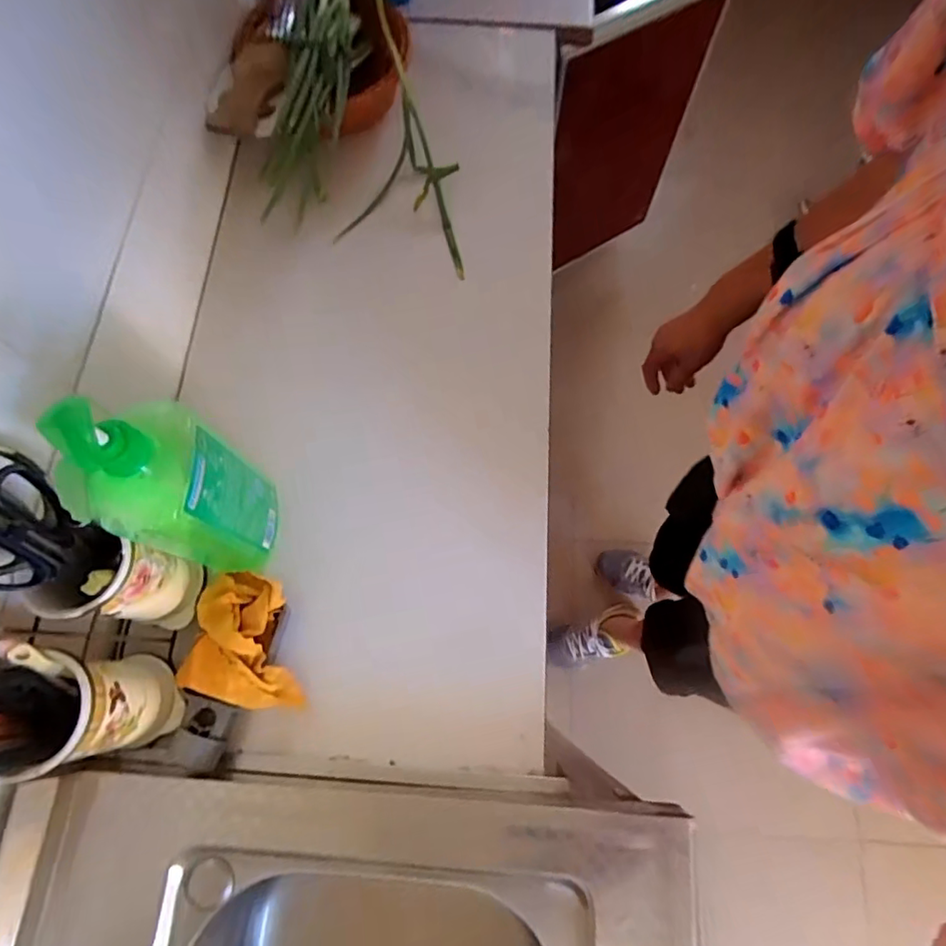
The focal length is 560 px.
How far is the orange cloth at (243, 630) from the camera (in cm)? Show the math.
Opposite edges: (245, 572), (245, 710)
True span ≈ 13.2 cm
Apparent span = 710 - 572 = 138 px
Distance from the camera = focal length × true span / apparent span = 560 × 13.2 / 138 = 53.6 cm
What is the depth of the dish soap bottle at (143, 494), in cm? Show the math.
Opposite edges: (37, 429), (278, 517)
True span ≈ 21.0 cm
Apparent span = √((278 - 37)² + (517 - 429)²) = 257 px
Distance from the camera = focal length × true span / apparent span = 560 × 21.0 / 257 = 45.8 cm
